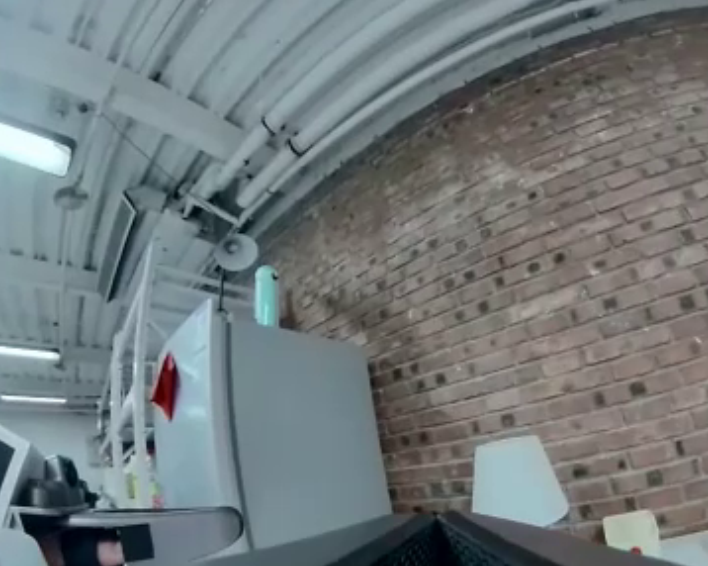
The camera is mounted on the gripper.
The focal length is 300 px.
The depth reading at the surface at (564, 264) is 70.9 centimeters.
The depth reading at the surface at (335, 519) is 62.5 centimeters.
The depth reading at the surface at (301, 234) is 165.9 centimeters.
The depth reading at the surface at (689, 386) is 38.4 centimeters.
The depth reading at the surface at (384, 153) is 141.3 centimeters.
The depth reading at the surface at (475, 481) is 48.2 centimeters.
